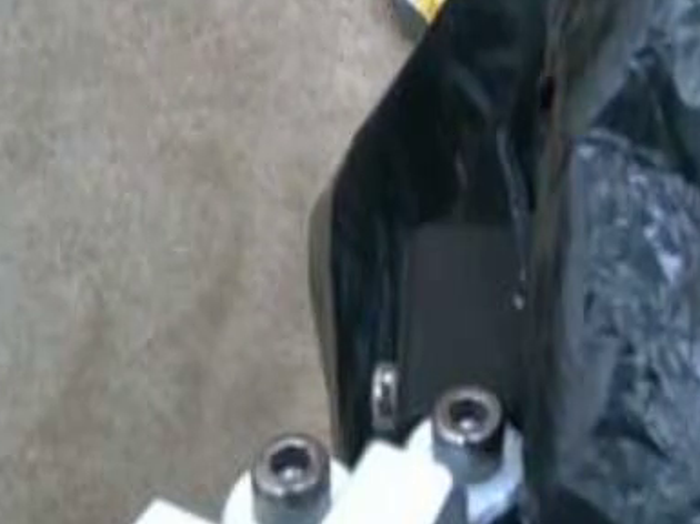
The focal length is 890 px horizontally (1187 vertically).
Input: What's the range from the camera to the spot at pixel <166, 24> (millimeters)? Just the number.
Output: 688
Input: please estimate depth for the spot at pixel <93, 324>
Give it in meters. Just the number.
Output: 0.600
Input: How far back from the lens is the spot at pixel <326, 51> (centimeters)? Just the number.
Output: 70.9
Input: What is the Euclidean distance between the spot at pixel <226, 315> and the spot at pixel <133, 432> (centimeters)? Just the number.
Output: 8.3
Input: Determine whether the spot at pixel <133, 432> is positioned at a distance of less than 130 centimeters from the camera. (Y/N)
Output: Y
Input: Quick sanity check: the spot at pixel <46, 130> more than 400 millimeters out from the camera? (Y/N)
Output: Y
